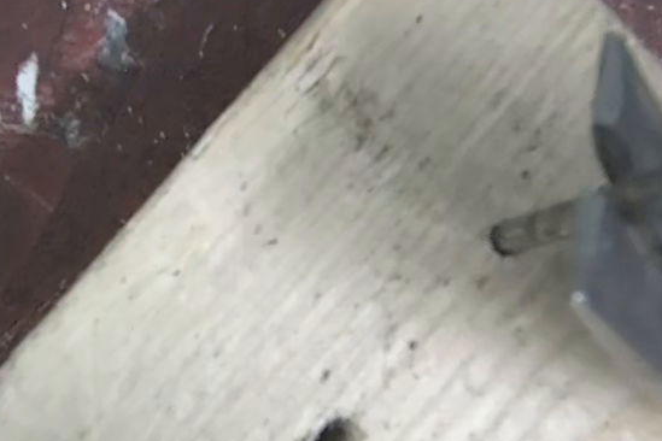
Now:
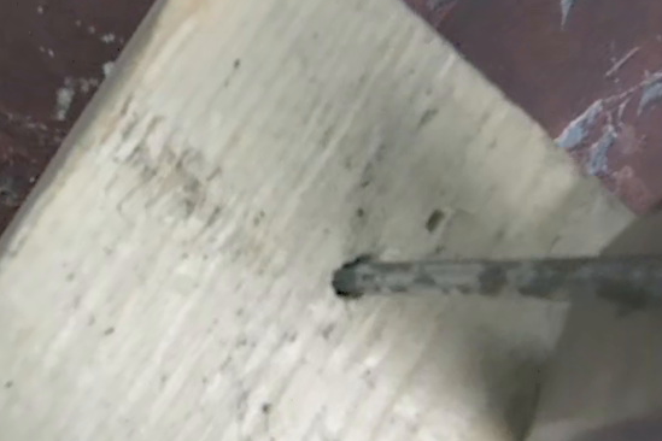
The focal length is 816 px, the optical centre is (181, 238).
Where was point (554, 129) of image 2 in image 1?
out of view
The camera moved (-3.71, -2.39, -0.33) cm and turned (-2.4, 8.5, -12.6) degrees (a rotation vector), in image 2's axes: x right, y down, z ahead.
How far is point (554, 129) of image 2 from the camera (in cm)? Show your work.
Same point in image 1: out of view, so can't triangulate
Estimated depth ≈ 16.1 cm
